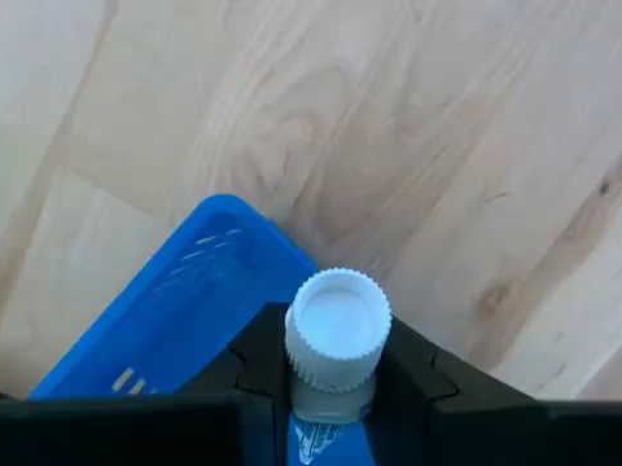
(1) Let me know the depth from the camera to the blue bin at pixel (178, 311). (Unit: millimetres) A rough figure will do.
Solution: 179 mm
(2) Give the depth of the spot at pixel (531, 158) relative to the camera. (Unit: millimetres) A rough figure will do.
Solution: 166 mm
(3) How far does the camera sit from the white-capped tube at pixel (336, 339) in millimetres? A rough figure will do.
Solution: 69 mm
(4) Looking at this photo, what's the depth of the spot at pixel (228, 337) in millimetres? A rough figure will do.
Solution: 184 mm
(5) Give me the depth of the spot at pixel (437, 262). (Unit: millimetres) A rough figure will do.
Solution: 178 mm
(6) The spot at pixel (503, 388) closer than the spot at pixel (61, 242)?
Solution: yes
